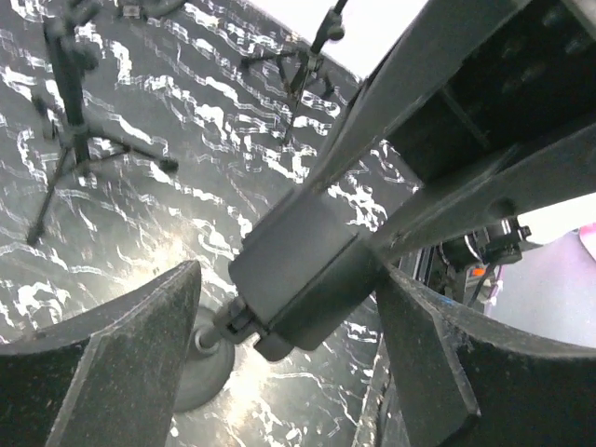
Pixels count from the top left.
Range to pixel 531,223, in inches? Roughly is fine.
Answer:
17 inches
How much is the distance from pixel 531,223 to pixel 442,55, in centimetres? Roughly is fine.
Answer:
42 centimetres
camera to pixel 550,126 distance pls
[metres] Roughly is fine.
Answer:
0.12 metres
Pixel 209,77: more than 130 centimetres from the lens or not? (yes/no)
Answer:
No
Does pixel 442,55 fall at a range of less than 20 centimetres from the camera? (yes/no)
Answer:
Yes
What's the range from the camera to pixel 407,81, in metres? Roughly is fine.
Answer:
0.12 metres
